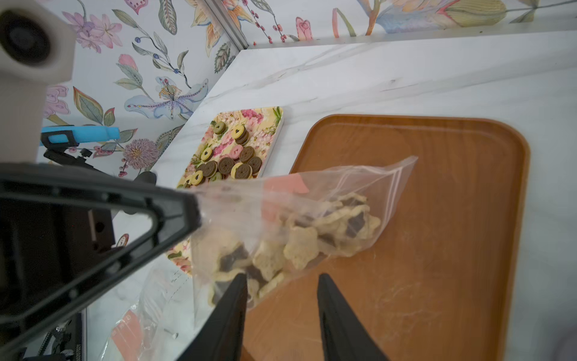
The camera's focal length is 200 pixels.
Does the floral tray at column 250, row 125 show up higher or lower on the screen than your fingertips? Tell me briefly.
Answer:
In the photo, the floral tray at column 250, row 125 appears higher than the fingertips.
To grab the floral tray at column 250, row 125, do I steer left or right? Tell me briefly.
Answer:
The answer is left.
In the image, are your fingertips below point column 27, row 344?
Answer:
No.
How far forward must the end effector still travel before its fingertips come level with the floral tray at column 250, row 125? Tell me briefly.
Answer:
34.7 cm.
